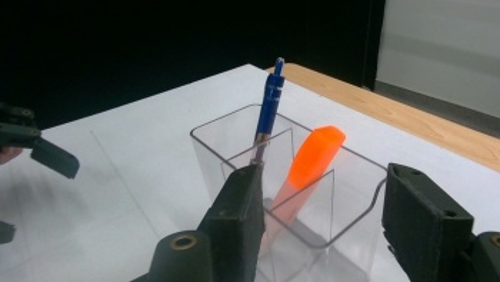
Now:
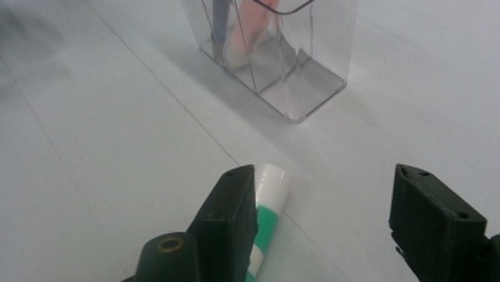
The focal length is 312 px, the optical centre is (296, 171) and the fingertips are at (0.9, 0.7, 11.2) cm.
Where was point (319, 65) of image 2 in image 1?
[342, 256]
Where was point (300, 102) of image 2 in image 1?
out of view
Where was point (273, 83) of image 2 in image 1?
[294, 276]
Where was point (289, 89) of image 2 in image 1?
out of view
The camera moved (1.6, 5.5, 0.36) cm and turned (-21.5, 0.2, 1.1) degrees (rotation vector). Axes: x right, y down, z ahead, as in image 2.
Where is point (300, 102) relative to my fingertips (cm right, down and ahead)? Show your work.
Same point in image 1: out of view, so can't triangulate
Depth by eye ≈ 21.3 cm
Right of the camera = (x − centre x) × depth / focal length = (300 − 296) × 21.3 / 312 = 0.3 cm
Down from the camera = (y − centre y) × depth / focal length = (102 − 171) × 21.3 / 312 = -4.7 cm
Offset = (right, down, depth) − fingertips = (0.3, -4.7, 21.3) − (0.9, 0.7, 11.2) = (-0.6, -5.4, 10.1) cm
Would the fingertips close on that exact spot? no
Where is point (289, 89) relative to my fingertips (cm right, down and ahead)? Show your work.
Same point in image 1: out of view, so can't triangulate
Depth by eye ≈ 19.8 cm
Right of the camera = (x − centre x) × depth / focal length = (289 − 296) × 19.8 / 312 = -0.4 cm
Down from the camera = (y − centre y) × depth / focal length = (89 − 171) × 19.8 / 312 = -5.2 cm
Offset = (right, down, depth) − fingertips = (-0.4, -5.2, 19.8) − (0.9, 0.7, 11.2) = (-1.3, -5.9, 8.6) cm
Would the fingertips close on that exact spot? no
